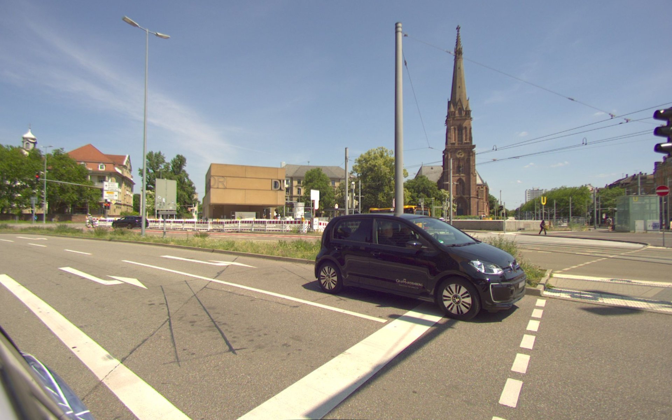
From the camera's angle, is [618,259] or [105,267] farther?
[618,259]

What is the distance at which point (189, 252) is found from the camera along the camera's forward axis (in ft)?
45.9

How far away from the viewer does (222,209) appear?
45.4 m

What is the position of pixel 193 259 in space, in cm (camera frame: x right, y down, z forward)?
(-466, 166, 1180)

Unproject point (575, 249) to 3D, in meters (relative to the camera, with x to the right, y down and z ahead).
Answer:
(12.04, 1.96, 17.16)

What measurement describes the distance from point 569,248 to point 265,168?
3367 cm

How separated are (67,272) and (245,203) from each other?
34.0 m

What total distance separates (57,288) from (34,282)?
1327mm

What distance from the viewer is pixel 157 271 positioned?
938cm

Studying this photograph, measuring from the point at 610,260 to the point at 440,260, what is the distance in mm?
11321

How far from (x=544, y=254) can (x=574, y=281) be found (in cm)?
729

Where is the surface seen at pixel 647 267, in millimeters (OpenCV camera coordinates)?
(9446, 1712, 10419)

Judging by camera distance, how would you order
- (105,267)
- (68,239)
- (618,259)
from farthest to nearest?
(68,239), (618,259), (105,267)

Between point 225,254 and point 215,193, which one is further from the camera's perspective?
point 215,193

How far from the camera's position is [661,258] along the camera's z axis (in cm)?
1296

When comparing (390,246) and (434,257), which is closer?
(434,257)

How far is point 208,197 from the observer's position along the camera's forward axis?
43.9 metres

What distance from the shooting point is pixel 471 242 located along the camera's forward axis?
598 centimetres

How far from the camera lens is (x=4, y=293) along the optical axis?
6.81m

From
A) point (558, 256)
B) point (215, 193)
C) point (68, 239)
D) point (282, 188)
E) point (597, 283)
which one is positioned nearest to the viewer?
point (597, 283)

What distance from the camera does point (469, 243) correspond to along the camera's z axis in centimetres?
599

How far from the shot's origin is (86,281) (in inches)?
316

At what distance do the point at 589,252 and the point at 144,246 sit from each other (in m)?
20.6
